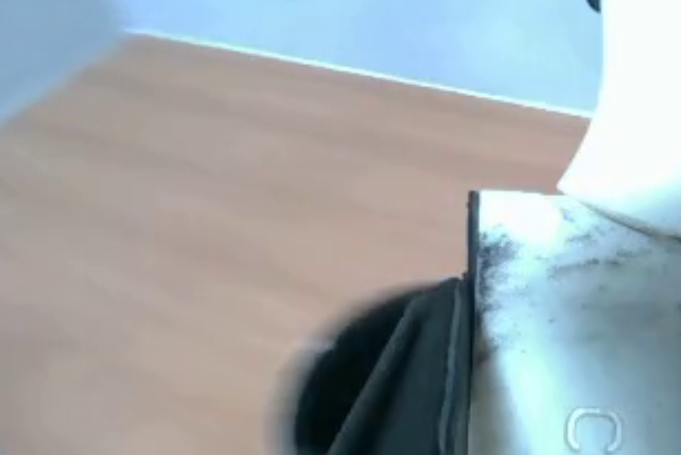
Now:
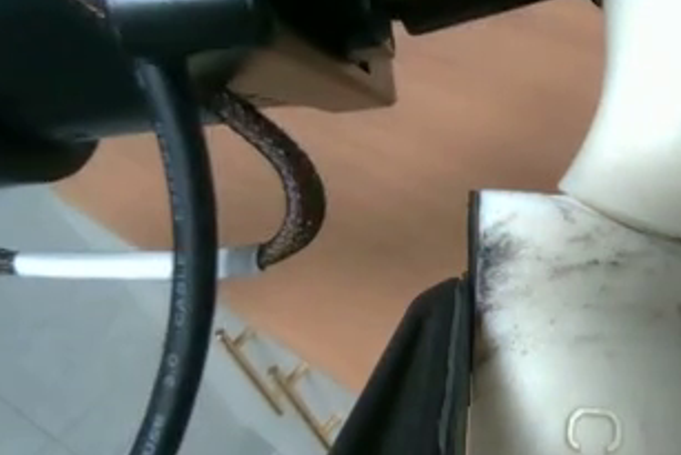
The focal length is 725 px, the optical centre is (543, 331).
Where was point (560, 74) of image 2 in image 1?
[334, 174]
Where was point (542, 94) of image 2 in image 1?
[315, 195]
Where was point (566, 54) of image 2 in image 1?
[342, 153]
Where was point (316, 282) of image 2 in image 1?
[74, 412]
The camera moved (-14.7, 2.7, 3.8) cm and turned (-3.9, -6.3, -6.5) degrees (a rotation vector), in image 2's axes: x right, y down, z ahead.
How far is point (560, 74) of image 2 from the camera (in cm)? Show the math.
Match in image 1: (334, 174)
Lens distortion: small
Without the rotation = (334, 174) rotated by (3.9, 6.3, 6.5) degrees = (437, 108)
Shift in x = 437 - 560 = -123 px
Pixels from centre = 437 - 543 = -106 px
Depth = (focal length * move right - pixels from centre * move ahead) / shift = (725 * (-14.7) - (-106) * 3.8) / (-123) = (-10657.5 - (-402.8)) / (-123) = -10254.7 / (-123) = 83.4 cm
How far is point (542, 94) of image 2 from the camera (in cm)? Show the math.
Match in image 1: (315, 195)
Lens distortion: small
Without the rotation = (315, 195) rotated by (3.9, 6.3, 6.5) degrees = (416, 127)
Shift in x = 416 - 542 = -126 px
Pixels from centre = 416 - 543 = -127 px
Depth = (focal length * move right - pixels from centre * move ahead) / shift = (725 * (-14.7) - (-127) * 3.8) / (-126) = (-10657.5 - (-482.6)) / (-126) = -10174.9 / (-126) = 80.8 cm
